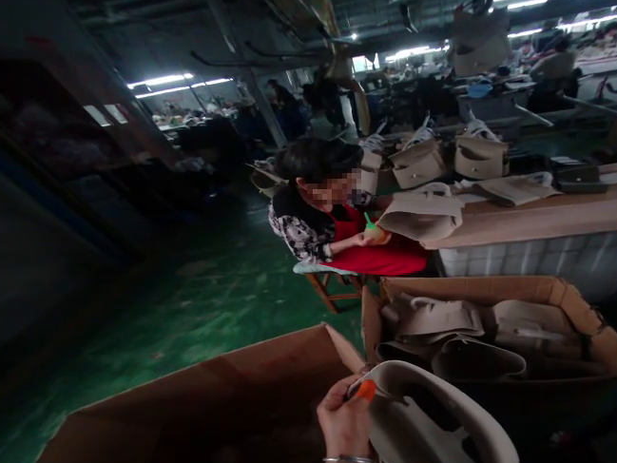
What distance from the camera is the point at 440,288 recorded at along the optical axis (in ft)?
3.207

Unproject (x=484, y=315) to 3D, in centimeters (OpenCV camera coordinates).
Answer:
(61.9, 38.6, 90.9)

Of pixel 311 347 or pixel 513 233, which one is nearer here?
pixel 311 347

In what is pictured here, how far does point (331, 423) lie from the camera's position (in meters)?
0.328

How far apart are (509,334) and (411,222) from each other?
553 mm

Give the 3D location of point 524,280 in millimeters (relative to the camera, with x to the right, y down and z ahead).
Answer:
(730, 211, 864)

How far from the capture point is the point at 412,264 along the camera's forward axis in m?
1.022

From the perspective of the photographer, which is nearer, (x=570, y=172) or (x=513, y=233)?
(x=513, y=233)

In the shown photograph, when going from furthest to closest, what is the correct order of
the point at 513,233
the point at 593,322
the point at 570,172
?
the point at 570,172, the point at 513,233, the point at 593,322

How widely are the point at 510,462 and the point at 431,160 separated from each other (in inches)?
56.67

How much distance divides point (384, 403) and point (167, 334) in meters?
1.557

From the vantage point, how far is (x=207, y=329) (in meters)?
1.645

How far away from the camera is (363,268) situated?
3.375 feet

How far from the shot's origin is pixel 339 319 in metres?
1.355

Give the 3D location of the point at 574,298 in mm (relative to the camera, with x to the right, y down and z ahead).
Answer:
(798, 257, 725)

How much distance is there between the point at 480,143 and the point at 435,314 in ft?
3.356

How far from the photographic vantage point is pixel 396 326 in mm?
959

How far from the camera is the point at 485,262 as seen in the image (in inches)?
36.15

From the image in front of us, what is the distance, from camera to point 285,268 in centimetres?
193.3

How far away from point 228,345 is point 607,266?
1714mm

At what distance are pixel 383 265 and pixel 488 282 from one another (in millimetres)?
384

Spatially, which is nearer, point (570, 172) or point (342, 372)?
point (342, 372)

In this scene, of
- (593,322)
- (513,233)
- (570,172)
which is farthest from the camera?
(570,172)
